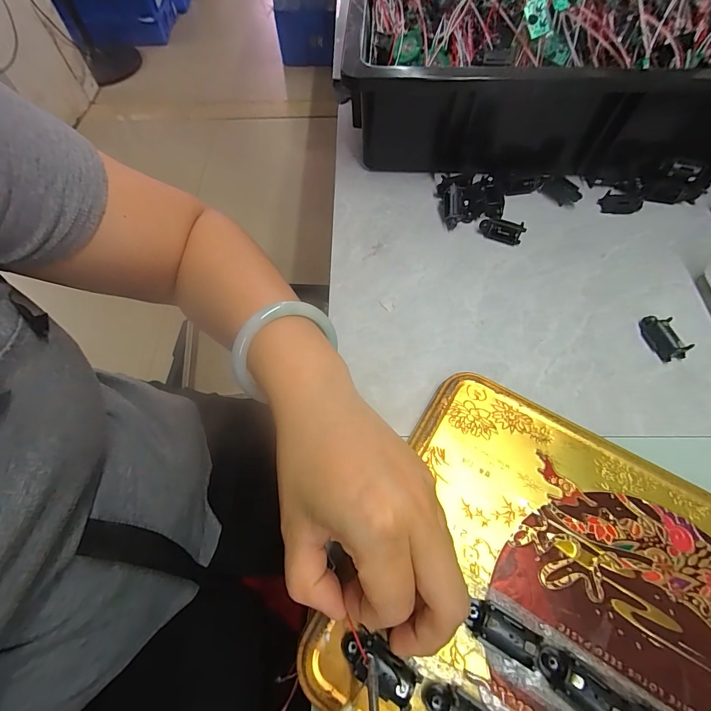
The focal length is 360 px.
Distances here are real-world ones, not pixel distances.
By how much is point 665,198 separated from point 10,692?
2.078 ft

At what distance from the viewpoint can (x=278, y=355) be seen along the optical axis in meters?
0.197

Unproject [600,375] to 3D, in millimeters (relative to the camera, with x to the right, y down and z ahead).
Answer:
(171, 14, 255)

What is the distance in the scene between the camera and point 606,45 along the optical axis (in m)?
0.331

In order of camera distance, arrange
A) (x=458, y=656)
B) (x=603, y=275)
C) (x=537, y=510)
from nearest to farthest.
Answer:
(x=458, y=656), (x=537, y=510), (x=603, y=275)

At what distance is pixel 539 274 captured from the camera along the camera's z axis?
29.7 centimetres

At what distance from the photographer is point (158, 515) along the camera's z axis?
0.300m

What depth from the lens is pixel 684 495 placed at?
0.204 meters

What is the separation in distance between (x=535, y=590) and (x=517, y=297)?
7.74 inches

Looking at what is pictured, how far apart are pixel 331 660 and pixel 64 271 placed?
0.258m

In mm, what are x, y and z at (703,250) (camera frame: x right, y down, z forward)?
(290, -87, 304)

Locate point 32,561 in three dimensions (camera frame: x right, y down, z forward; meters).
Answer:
(-0.174, 0.111, 0.196)

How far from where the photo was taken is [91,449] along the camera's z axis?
8.55 inches

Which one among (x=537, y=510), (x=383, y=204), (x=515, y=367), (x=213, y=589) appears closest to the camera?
(x=537, y=510)

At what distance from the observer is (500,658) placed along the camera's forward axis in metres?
0.172

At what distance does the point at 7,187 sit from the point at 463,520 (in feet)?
0.890

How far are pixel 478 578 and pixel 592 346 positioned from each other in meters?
0.181

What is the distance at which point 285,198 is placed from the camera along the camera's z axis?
7.295 feet

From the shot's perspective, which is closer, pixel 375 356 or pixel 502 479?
pixel 502 479

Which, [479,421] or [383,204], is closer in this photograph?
[479,421]

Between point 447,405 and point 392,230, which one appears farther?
point 392,230

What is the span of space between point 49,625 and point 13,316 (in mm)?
214

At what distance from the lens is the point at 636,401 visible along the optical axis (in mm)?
247
